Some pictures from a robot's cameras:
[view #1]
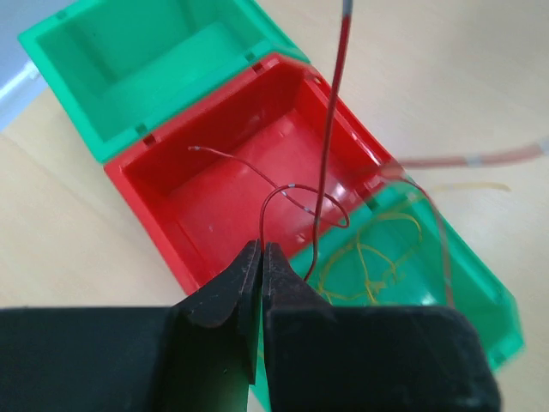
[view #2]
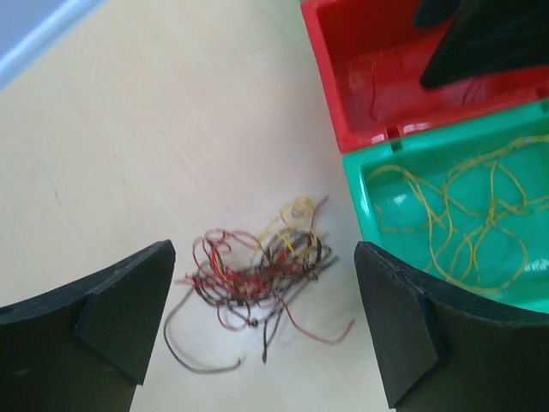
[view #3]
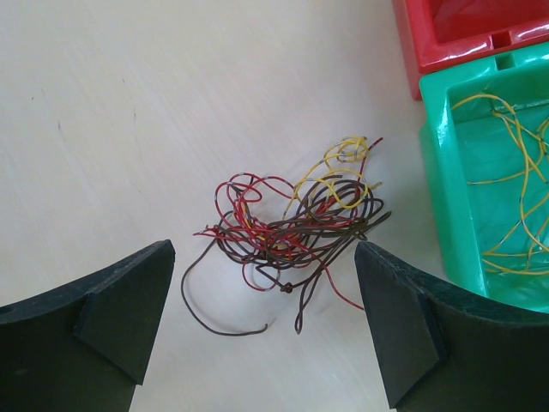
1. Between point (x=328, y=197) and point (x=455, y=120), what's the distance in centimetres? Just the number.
9.2
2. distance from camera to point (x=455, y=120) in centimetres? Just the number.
20.7
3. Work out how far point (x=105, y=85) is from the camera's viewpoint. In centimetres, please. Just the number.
28.8
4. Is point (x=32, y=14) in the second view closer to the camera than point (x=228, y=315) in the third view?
No.
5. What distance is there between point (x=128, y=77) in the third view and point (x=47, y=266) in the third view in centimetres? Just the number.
18.3
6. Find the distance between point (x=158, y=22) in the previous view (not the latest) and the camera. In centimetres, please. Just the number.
35.5
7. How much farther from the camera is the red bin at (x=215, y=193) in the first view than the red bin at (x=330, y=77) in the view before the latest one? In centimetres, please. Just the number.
6.1
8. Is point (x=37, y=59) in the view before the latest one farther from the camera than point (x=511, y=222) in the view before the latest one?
Yes.
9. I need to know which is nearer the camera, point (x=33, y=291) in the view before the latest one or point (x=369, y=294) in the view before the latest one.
point (x=369, y=294) in the view before the latest one
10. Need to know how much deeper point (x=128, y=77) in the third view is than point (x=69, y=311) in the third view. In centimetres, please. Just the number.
20.6
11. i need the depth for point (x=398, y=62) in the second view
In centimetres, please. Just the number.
29.5
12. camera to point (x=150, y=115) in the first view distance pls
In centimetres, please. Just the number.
21.9
